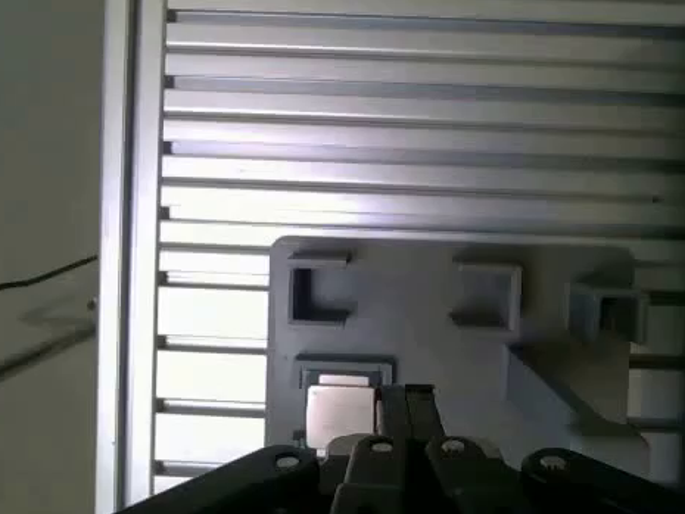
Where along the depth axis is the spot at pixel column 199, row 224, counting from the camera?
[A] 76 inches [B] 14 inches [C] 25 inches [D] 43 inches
B
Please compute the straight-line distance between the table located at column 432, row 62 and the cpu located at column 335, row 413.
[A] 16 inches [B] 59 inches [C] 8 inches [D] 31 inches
C
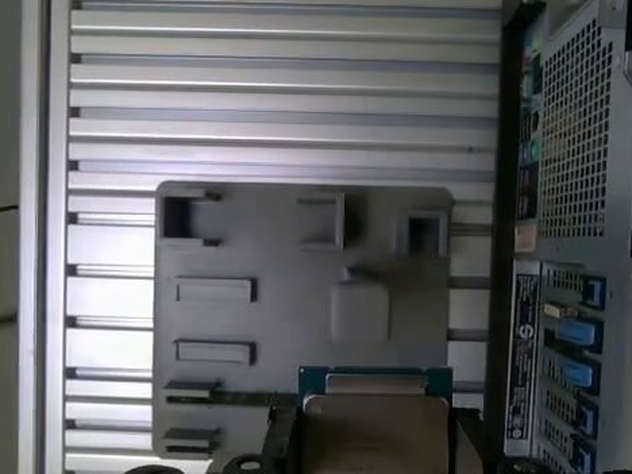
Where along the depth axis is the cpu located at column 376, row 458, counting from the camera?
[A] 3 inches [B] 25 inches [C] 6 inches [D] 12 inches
C
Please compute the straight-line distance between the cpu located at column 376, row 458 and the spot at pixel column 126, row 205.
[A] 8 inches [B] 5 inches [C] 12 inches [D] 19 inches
C
